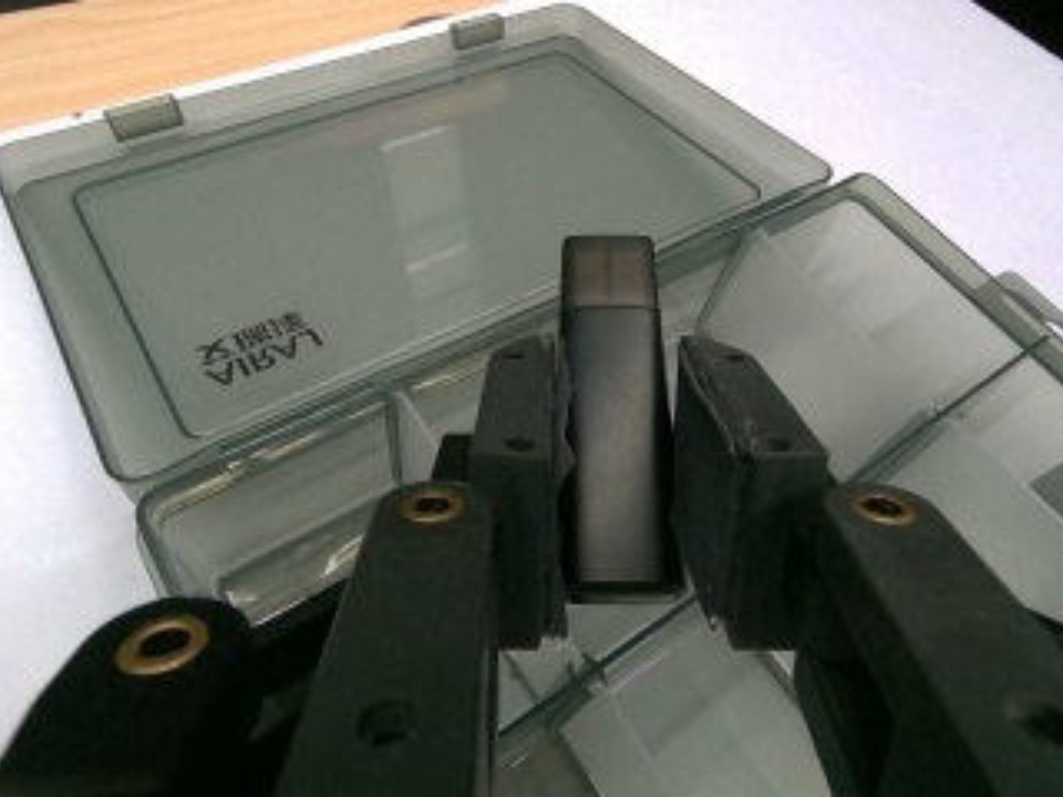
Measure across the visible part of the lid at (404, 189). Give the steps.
True span ≈ 20.2 cm
Edge pixels: (55, 323), (691, 80)
Span in pixels = √((691 - 55)² + (323 - 80)²) = 681 px
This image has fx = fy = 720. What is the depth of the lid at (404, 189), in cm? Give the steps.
Distance = focal length · true span / span in pixels = 720 · 20.2 / 681 = 21.4 cm
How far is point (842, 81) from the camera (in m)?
0.302
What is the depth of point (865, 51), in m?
0.318
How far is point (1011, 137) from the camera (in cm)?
30.0
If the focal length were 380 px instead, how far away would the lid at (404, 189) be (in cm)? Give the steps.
Distance = focal length · true span / span in pixels = 380 · 20.2 / 681 = 11.3 cm
